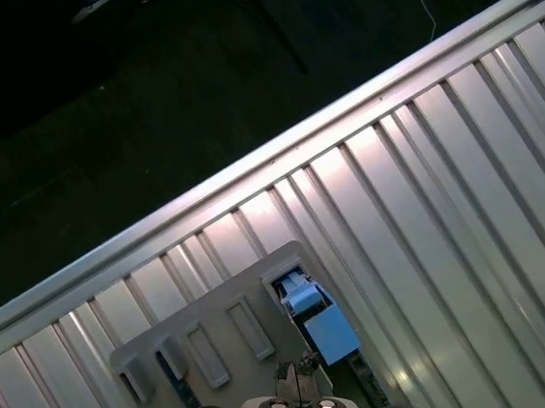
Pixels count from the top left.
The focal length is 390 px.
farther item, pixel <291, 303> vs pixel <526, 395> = pixel <526, 395>
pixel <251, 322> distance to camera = 33.9 centimeters
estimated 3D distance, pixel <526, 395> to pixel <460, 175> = 21.8 centimeters
